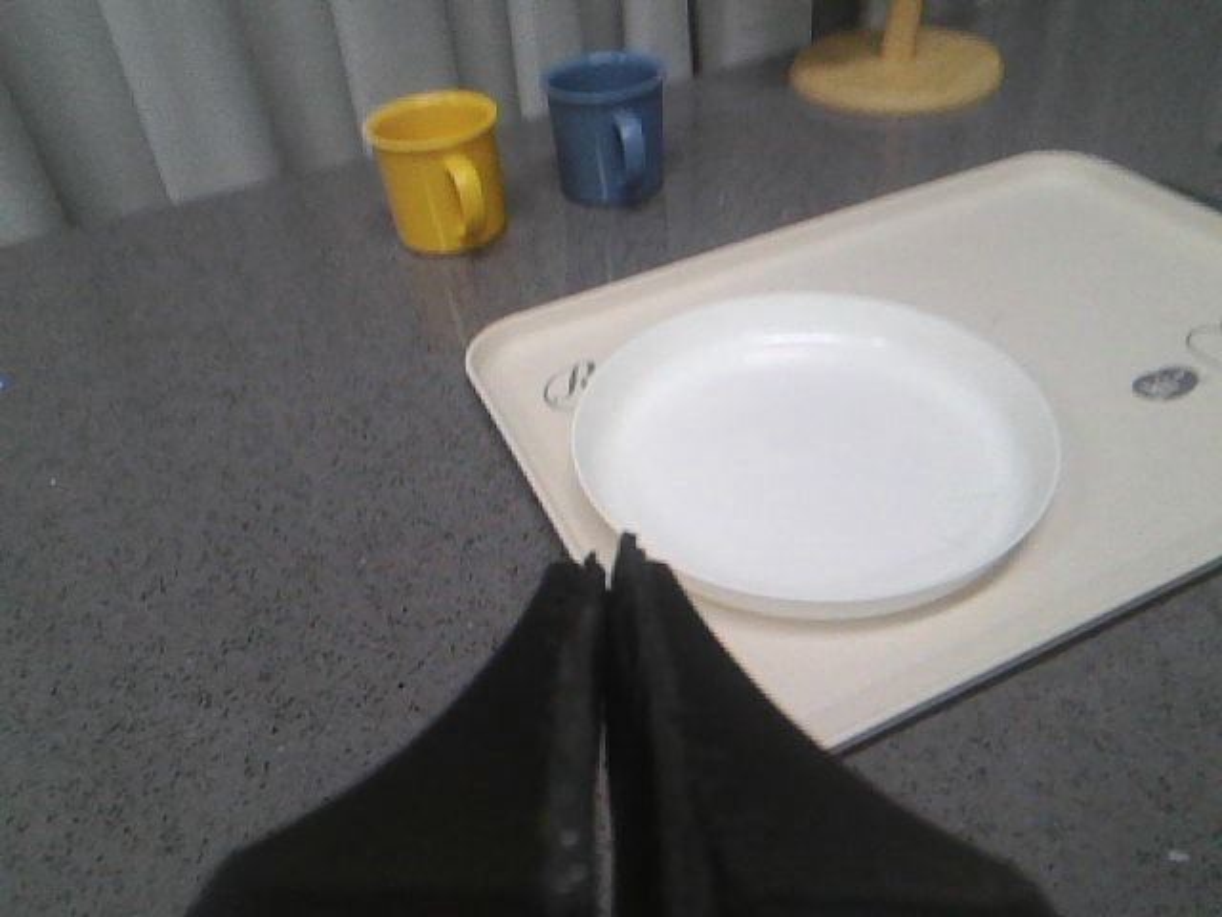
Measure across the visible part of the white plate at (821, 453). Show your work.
Physical size ≈ 18.2 cm
Edges: (573, 455), (1058, 455)
Size in the image = 1058 - 573 = 485 px
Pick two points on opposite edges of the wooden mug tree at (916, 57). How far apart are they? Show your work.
Physical size ≈ 15.1 cm
Edges: (797, 57), (999, 57)
Size in the image = 999 - 797 = 202 px
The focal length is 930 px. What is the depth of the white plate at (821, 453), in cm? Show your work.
Distance = focal length * physical size / size in the image = 930 * 18.2 / 485 = 34.9 cm
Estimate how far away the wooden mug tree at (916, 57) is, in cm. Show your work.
Distance = focal length * physical size / size in the image = 930 * 15.1 / 202 = 69.5 cm
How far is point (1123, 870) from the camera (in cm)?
24.5
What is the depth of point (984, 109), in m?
0.668
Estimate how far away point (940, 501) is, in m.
0.352
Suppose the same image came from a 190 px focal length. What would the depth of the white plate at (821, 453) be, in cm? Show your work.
Distance = focal length * physical size / size in the image = 190 * 18.2 / 485 = 7.1 cm
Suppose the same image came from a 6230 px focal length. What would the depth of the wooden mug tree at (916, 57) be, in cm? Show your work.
Distance = focal length * physical size / size in the image = 6230 * 15.1 / 202 = 465.7 cm
